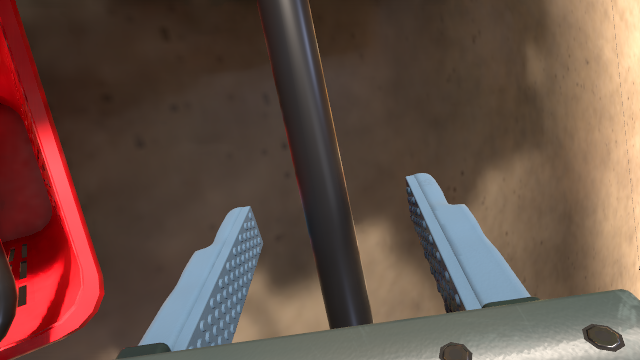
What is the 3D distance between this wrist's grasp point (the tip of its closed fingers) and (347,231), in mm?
23

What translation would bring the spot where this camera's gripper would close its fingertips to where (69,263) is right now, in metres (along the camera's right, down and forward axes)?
(-0.300, 0.085, 0.268)

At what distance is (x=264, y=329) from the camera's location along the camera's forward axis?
0.944 m

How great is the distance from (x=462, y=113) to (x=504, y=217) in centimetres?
51.2

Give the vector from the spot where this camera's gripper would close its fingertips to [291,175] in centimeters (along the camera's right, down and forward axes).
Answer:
(-8.3, -2.6, 82.9)

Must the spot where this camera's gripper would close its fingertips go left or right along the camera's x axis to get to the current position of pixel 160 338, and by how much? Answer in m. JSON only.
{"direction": "left", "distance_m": 0.045}

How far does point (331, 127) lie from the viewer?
0.417ft

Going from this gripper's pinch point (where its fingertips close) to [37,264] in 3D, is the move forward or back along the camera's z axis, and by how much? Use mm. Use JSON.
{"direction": "forward", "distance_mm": 353}

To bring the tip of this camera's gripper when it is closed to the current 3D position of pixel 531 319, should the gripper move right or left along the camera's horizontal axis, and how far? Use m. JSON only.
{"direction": "right", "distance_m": 0.029}

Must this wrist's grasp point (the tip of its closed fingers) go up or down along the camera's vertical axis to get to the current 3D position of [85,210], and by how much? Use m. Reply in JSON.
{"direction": "down", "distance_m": 0.049}

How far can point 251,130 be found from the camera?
0.917 m

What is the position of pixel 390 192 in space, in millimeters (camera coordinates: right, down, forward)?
(234, 41, 1179)

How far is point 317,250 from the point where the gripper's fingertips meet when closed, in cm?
2.4

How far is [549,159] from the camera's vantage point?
1737 mm

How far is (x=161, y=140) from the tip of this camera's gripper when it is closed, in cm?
75.3

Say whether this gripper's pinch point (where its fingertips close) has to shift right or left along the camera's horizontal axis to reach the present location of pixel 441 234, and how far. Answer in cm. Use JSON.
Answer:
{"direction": "right", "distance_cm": 3.1}

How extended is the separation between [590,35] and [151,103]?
2.288 metres

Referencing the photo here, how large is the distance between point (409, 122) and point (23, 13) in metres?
1.034

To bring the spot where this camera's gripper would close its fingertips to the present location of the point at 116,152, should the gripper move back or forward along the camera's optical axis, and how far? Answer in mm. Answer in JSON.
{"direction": "forward", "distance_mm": 605}

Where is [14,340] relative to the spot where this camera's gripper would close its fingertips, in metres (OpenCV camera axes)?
(-0.279, 0.131, 0.167)
